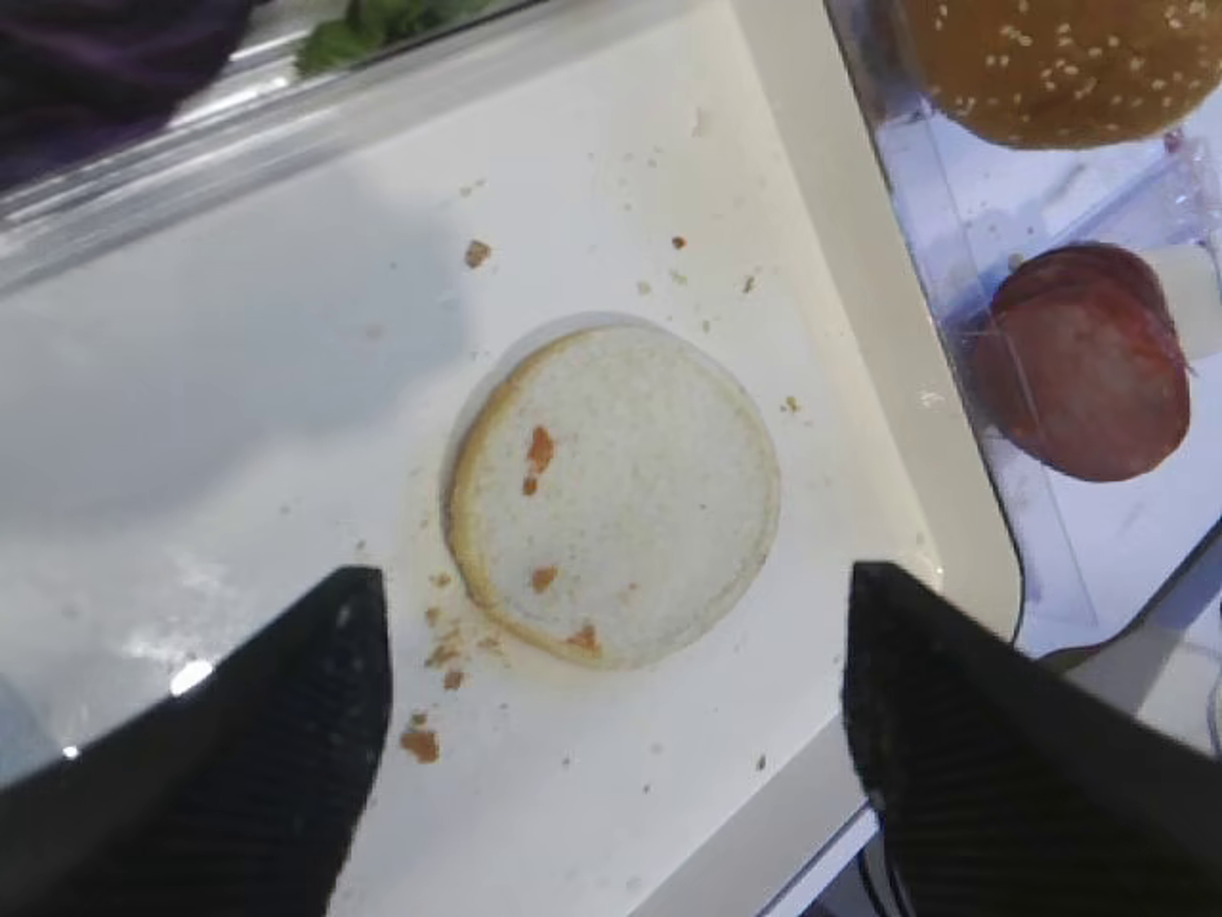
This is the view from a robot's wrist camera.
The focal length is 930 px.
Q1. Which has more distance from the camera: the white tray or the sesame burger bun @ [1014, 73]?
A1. the sesame burger bun

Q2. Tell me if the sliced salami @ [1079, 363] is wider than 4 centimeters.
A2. yes

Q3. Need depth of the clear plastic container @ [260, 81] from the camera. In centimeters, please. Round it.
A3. approx. 20 centimeters

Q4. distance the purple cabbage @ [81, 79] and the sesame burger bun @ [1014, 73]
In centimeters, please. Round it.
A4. approx. 21 centimeters

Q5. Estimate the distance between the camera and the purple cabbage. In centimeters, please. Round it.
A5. approx. 17 centimeters

